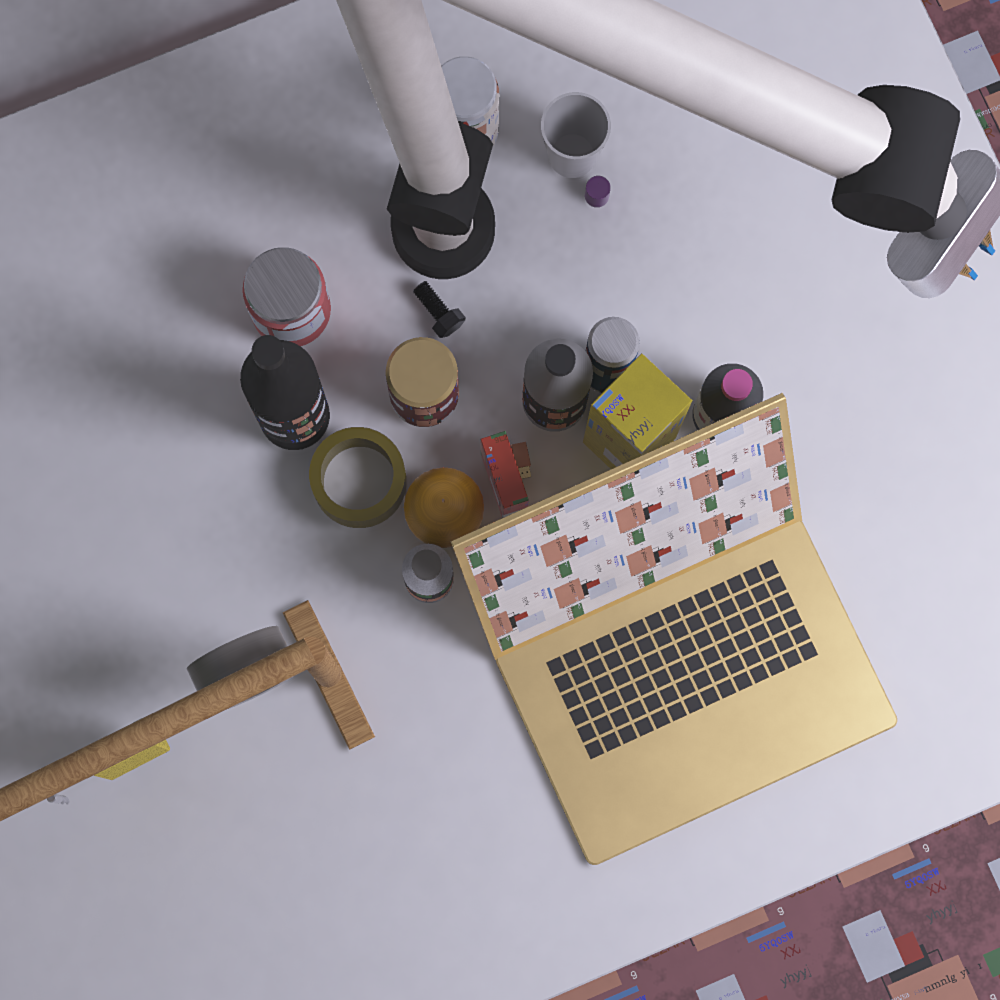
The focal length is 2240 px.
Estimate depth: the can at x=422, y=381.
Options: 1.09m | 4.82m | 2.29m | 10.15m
2.29m
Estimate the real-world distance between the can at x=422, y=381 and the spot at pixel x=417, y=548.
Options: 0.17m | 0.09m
0.17m
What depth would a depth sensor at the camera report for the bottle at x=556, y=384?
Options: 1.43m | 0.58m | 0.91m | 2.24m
2.24m
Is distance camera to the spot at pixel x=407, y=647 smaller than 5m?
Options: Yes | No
Yes
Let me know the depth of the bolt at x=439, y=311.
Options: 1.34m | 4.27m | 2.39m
2.39m
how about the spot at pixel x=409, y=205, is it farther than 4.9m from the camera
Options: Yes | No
No
